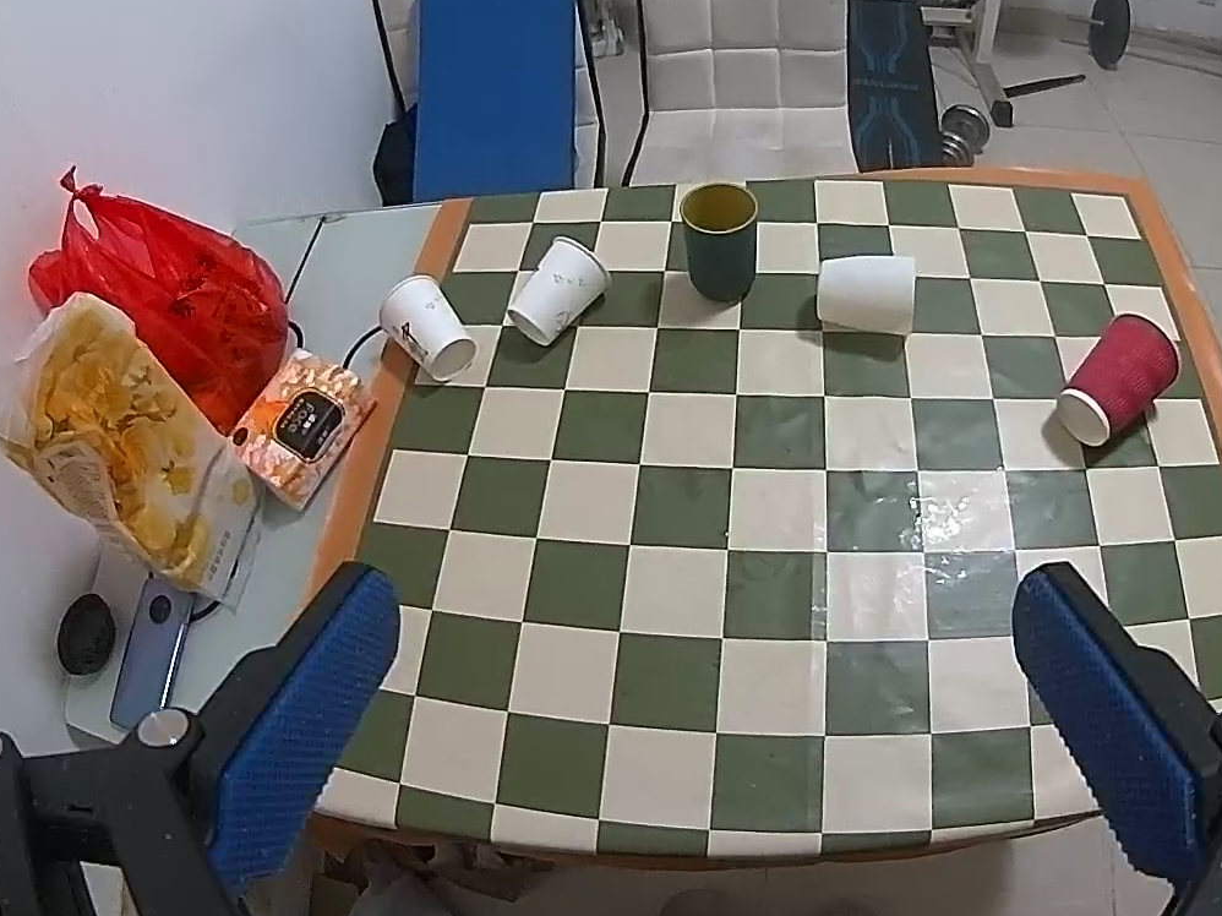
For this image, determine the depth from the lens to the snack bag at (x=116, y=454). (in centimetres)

about 44 cm

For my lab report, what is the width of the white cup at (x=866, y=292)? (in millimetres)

about 92 mm

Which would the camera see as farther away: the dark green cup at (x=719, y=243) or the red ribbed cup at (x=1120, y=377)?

the dark green cup

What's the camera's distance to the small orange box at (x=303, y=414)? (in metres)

about 0.64 m

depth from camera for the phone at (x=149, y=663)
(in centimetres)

about 53 cm

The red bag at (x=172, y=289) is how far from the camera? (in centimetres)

about 61 cm

